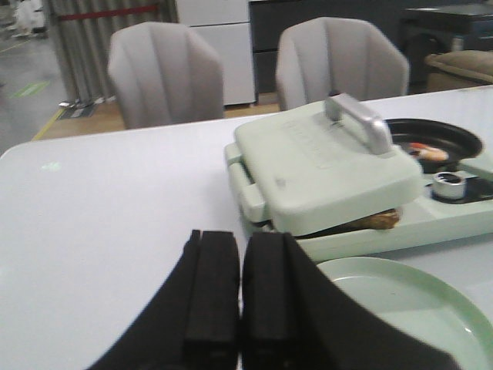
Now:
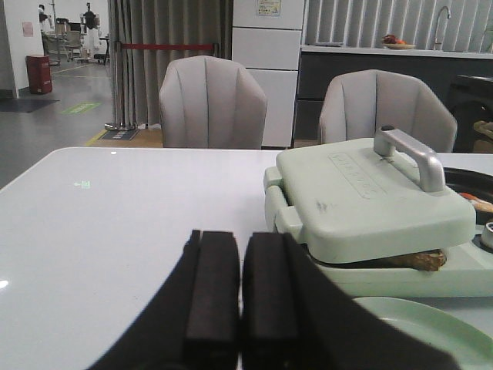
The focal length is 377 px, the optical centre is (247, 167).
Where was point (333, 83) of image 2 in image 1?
[284, 38]
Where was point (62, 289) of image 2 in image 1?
[40, 301]
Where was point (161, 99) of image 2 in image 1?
[111, 75]
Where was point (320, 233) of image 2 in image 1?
[282, 210]
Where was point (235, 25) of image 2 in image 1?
out of view
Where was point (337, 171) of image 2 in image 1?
[292, 142]
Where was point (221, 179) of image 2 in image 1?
[184, 158]
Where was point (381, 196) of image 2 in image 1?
[335, 165]
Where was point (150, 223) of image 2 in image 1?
[118, 217]
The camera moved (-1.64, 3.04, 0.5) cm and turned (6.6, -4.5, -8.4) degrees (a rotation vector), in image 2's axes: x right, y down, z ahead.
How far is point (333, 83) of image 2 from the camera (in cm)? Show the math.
Same point in image 1: (284, 38)
Lens distortion: small
With the camera's turn undone = (284, 38) rotated by (-6.6, 4.5, 8.4) degrees = (328, 92)
Disparity in y = 92 - 83 = 9 px, too small to triangulate
Estimated depth ≈ 140.9 cm
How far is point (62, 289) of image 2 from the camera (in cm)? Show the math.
Same point in image 1: (40, 301)
Lens distortion: small
With the camera's turn undone = (40, 301) rotated by (-6.6, 4.5, 8.4) degrees = (49, 315)
Disparity in y = 315 - 289 = 26 px
Pixels from centre = 315 - 167 = 148 px
Depth = (focal length * move down - pixels from centre * move ahead) / disparity = (377 * 3.04 - 148 * 0.5) / 26 = (1146.08 - 74) / 26 = 1072.08 / 26 = 41.2 cm
